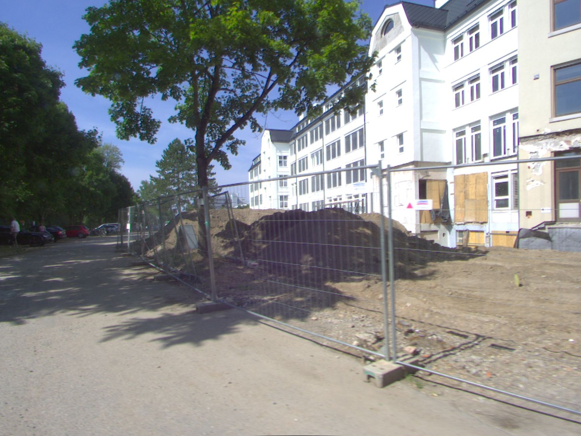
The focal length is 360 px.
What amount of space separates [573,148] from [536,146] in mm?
1561

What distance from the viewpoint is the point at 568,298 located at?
21.2 feet

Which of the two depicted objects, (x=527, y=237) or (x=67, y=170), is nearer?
(x=527, y=237)

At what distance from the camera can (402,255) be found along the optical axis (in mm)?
11891

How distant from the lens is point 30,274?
33.4ft

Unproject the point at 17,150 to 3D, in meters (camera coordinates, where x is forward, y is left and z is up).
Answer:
(17.09, 12.83, 3.05)

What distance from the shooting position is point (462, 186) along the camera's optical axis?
98.5 ft

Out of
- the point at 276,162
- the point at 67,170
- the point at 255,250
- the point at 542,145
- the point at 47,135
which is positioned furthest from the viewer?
the point at 276,162

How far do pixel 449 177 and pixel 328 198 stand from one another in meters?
26.4

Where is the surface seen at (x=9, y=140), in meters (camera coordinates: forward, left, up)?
(15.77, 12.18, 3.21)

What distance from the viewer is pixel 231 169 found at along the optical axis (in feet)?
50.0

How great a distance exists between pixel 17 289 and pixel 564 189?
27.9 m

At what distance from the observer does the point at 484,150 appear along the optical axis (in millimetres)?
27580

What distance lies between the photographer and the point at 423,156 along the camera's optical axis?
101 feet

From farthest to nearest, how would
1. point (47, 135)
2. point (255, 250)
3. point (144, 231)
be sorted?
point (47, 135)
point (255, 250)
point (144, 231)

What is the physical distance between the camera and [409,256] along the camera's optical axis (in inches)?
472

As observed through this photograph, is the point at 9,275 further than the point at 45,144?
No

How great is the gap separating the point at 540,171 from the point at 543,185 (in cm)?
71

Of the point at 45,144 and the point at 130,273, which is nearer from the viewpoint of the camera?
the point at 130,273

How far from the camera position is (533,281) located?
799 cm

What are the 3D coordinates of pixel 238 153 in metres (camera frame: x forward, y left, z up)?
(15.76, 2.27, 2.71)

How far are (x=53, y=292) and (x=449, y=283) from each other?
8701mm

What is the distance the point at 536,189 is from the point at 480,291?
14.8 m
